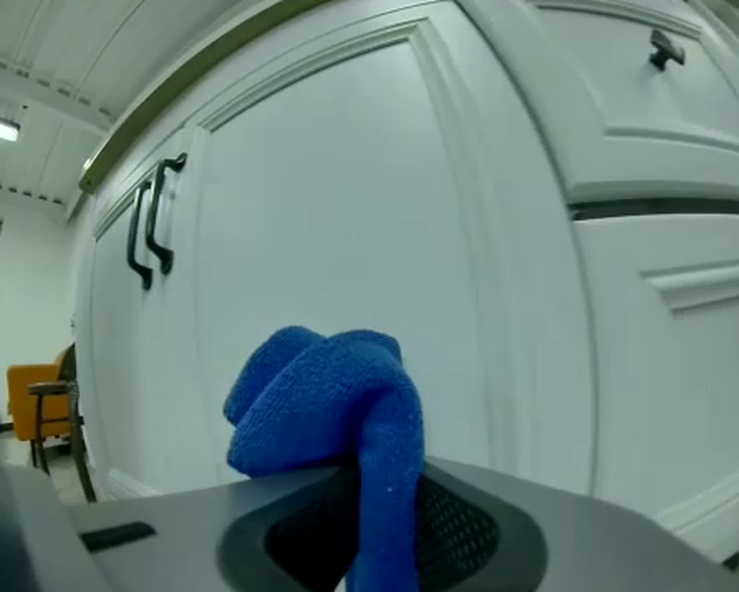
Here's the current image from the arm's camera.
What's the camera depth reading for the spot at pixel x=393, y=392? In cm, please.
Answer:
8.2cm
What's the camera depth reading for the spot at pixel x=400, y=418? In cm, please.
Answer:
7.9cm
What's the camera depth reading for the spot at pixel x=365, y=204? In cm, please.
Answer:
13.7cm
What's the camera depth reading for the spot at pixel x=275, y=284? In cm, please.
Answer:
14.8cm
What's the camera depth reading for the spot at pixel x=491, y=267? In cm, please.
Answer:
11.1cm
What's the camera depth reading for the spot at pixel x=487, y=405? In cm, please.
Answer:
10.2cm
